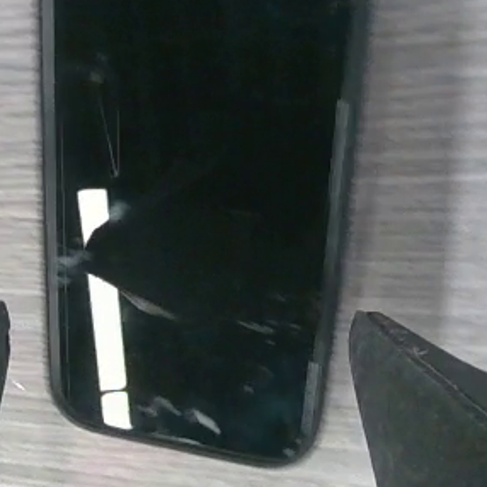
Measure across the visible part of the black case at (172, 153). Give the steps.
Real size ≈ 7.8 cm
Endpoints: (43, 153), (355, 153)
Size in pixels = 355 - 43 = 312 px
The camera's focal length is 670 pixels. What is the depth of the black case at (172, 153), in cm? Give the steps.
Depth = focal length × real size / size in pixels = 670 × 7.8 / 312 = 16.8 cm
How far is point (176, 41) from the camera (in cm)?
15.1
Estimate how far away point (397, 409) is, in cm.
11.6
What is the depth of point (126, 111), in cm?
16.0
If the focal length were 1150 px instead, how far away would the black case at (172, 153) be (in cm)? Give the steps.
Depth = focal length × real size / size in pixels = 1150 × 7.8 / 312 = 28.8 cm
